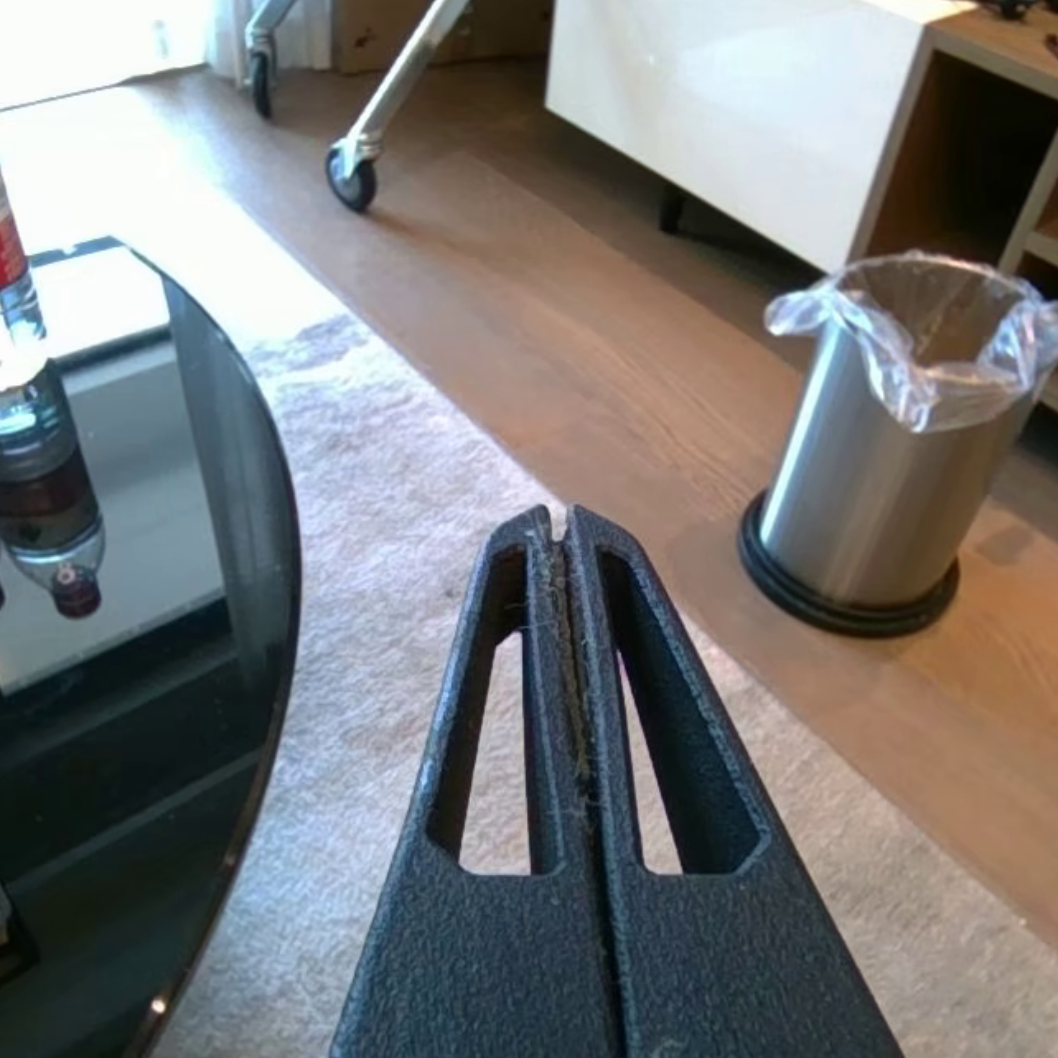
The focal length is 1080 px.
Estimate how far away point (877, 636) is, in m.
1.076
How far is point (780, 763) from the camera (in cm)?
97.0
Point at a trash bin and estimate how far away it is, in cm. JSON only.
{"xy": [849, 493], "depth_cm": 99.7}
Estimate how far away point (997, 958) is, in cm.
84.7
